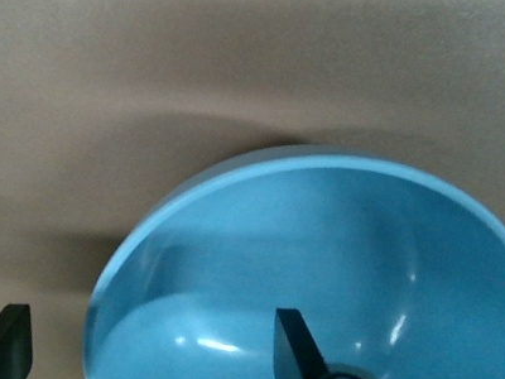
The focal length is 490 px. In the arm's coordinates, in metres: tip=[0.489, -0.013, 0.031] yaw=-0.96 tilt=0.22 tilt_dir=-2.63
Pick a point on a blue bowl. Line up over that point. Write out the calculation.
Blue bowl: at (344, 252)
Spot straight below the gripper: (157, 300)
Offset right in the picture ≈ 0.071 m
Offset up in the picture ≈ 0.016 m
Picture right, in the arm's axes = (cos(yaw), sin(yaw)) = (cos(-0.96), sin(-0.96)) = (0.574, -0.819)
Picture up, in the arm's axes = (-sin(yaw), cos(yaw)) = (0.819, 0.574)
Move = offset right × picture right + offset up × picture up = 0.071 × (0.574, -0.819) + 0.016 × (0.819, 0.574) = (0.054, -0.049) m
New position = tip + move = (0.489, -0.013) + (0.054, -0.049) = (0.543, -0.062) m
Distance to move = √(0.054² + (-0.049)²) = 0.073 m
Lined up to begin with (within 0.02 m)? 0.073 ≥ 0.02, so no
